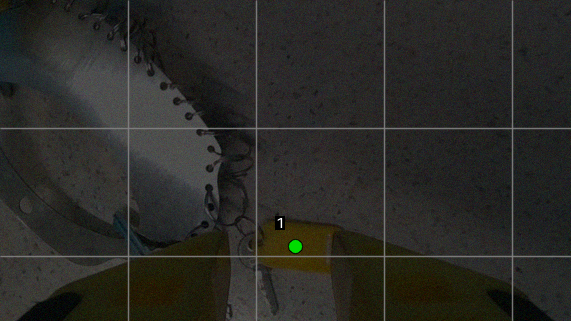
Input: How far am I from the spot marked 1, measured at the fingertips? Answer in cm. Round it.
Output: 10 centimeters
